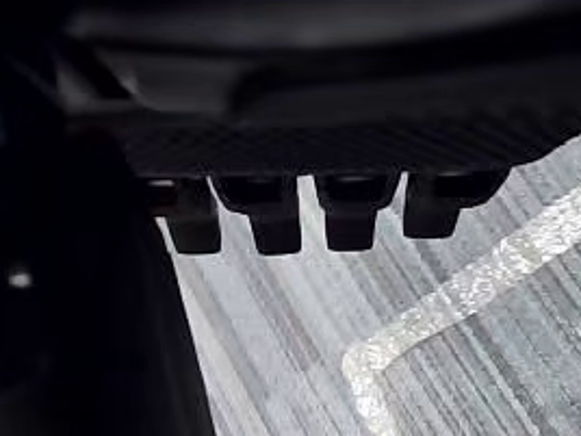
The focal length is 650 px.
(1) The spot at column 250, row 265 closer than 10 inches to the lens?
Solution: nope
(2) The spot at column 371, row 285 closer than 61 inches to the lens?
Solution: yep
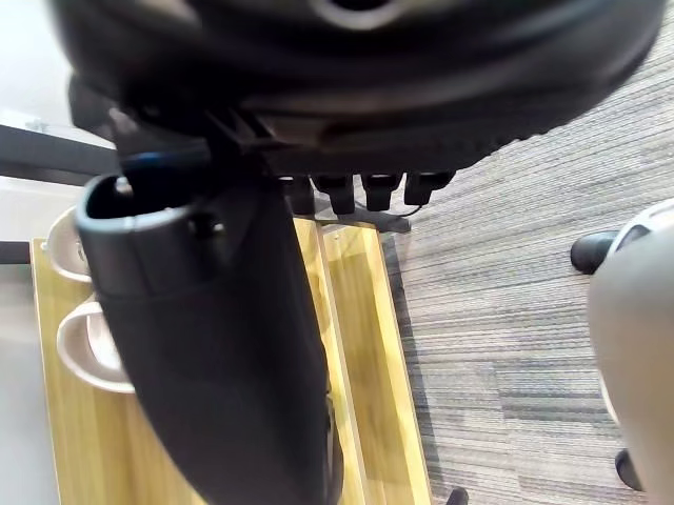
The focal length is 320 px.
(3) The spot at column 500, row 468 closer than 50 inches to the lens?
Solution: yep
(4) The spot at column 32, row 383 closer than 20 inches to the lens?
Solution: yep
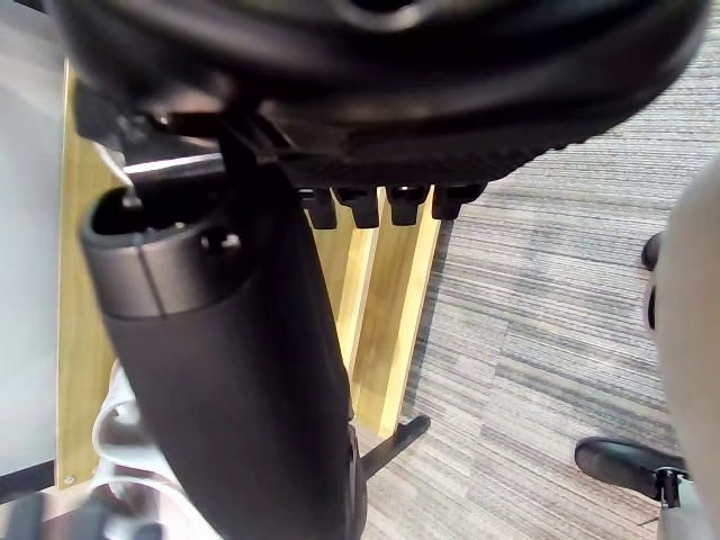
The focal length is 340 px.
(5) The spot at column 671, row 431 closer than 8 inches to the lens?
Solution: nope
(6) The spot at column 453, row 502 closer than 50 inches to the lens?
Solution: yep
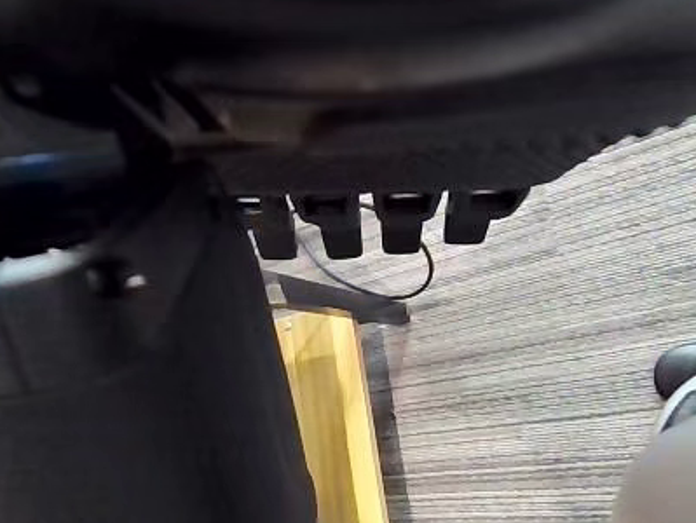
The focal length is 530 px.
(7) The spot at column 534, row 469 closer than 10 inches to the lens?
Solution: nope
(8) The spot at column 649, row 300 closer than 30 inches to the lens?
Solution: yep
